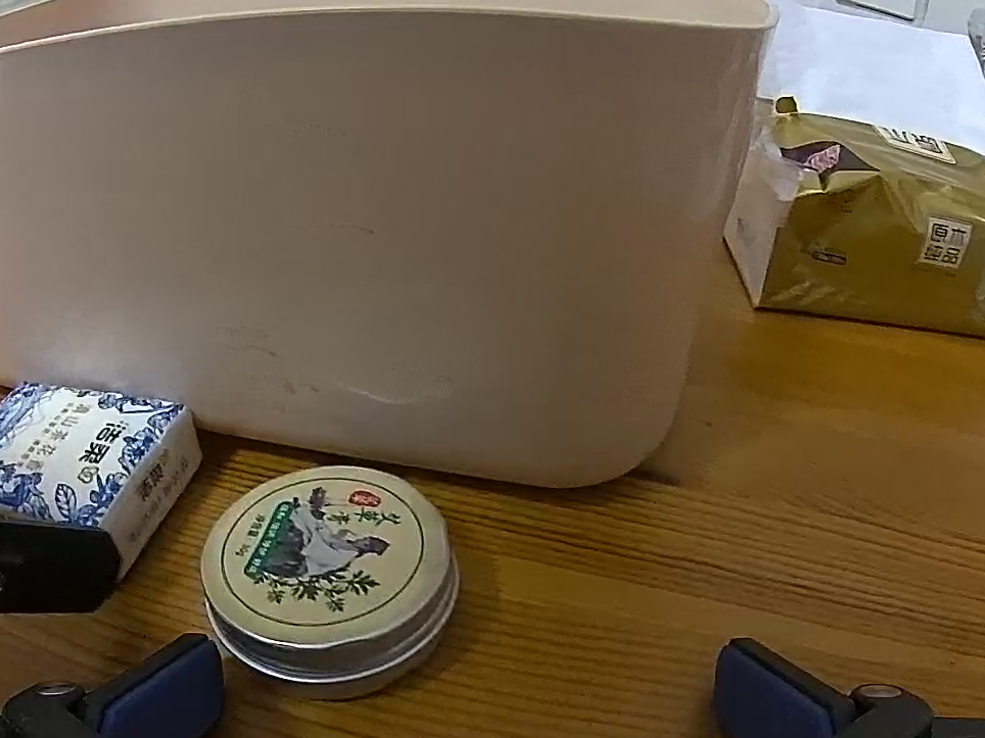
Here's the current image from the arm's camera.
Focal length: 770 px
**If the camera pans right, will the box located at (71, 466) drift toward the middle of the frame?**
no

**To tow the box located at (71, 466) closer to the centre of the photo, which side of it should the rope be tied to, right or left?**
right

